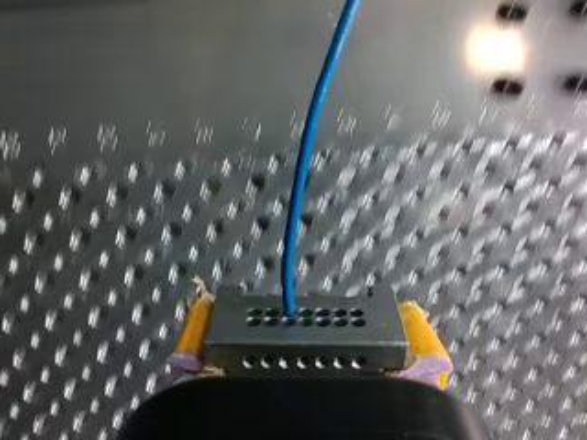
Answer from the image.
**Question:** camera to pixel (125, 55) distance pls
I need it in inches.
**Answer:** 8.7 in

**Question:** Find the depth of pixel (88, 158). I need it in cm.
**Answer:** 23.4 cm

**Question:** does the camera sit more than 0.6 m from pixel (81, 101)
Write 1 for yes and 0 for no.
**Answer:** 0

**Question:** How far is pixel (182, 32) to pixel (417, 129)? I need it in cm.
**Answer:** 10.3 cm

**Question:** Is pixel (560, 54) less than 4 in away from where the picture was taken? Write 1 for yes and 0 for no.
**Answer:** 0

